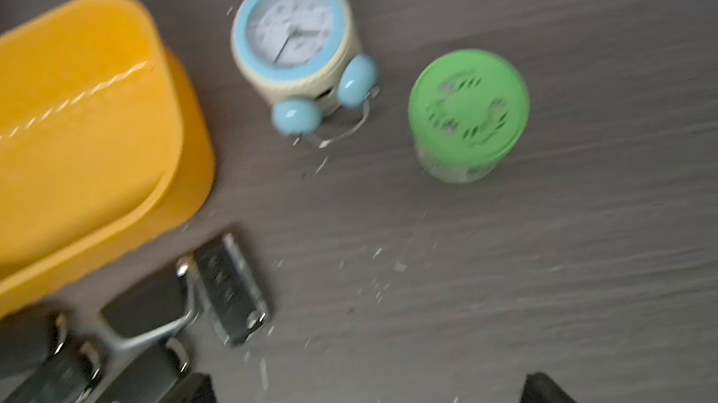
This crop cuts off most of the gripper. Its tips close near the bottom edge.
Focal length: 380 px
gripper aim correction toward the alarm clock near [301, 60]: Left: 5 centimetres; up: 4 centimetres.
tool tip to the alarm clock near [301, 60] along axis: 20 centimetres.
